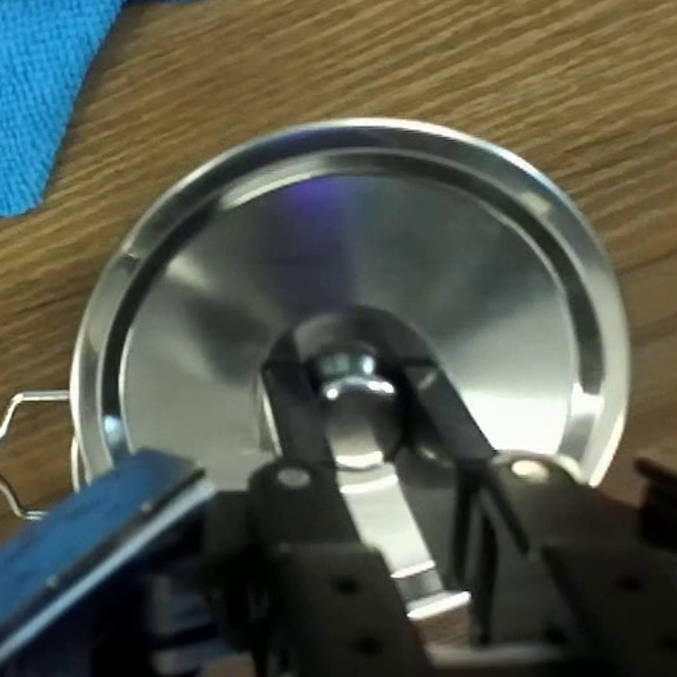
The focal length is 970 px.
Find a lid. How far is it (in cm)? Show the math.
Position in the image: (359, 214)
Edges: (87, 307), (619, 297)
Size in the image = sqrt((619 - 87)^2 + (307 - 297)^2) = 532 px
True size ≈ 10.3 cm
Distance = focal length * true size / size in the image = 970 * 10.3 / 532 = 18.8 cm
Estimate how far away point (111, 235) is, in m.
0.25
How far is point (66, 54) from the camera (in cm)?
21.8
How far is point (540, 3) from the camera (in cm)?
23.4
